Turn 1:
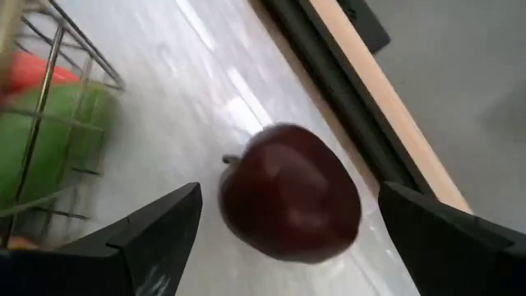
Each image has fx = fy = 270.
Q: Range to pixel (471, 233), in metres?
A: 0.064
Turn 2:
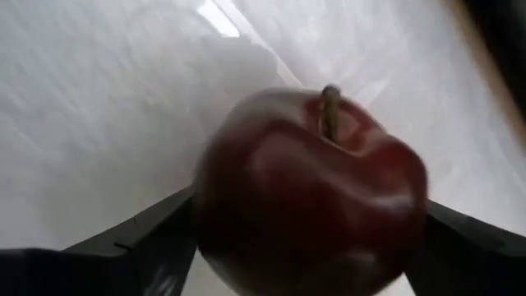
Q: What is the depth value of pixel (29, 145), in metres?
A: 0.107
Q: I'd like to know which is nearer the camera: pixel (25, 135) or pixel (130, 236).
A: pixel (130, 236)
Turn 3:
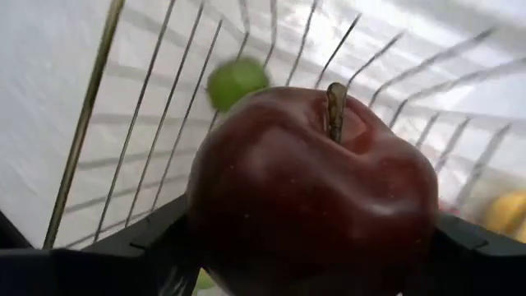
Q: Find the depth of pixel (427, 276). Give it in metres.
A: 0.071
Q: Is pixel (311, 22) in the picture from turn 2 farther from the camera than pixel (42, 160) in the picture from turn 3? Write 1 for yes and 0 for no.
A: 0
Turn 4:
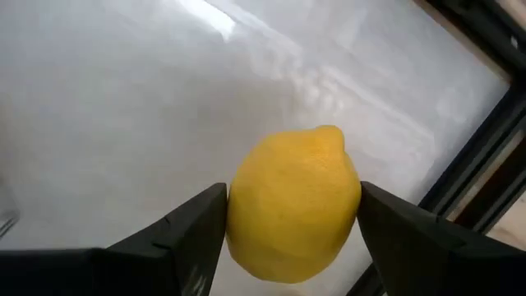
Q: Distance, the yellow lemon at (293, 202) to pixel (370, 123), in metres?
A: 0.166
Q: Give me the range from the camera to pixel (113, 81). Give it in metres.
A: 0.184
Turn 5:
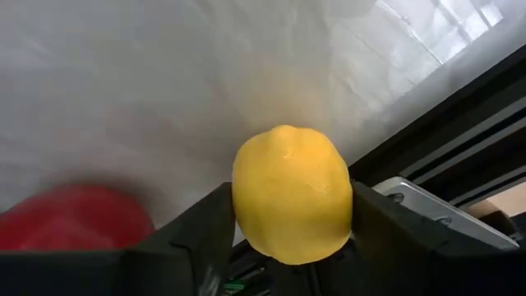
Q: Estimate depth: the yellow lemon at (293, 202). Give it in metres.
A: 0.087
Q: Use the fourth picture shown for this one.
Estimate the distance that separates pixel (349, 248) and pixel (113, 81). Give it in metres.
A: 0.255
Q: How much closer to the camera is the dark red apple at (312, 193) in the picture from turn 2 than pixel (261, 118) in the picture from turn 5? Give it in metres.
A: 0.045
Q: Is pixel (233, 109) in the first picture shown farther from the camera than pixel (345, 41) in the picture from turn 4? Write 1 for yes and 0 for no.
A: 0
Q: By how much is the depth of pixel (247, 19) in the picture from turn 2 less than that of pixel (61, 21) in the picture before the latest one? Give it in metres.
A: 0.061
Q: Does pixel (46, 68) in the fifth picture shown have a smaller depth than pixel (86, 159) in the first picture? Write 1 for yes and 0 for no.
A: 1
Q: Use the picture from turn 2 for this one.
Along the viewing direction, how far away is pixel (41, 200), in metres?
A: 0.113
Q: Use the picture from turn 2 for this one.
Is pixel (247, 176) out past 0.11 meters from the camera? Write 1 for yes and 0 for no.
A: 0
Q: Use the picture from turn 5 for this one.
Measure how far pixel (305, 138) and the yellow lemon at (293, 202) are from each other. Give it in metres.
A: 0.023
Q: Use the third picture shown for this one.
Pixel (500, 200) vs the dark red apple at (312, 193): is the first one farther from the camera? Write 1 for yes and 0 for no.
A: 1
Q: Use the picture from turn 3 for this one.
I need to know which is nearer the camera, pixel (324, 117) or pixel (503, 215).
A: pixel (324, 117)
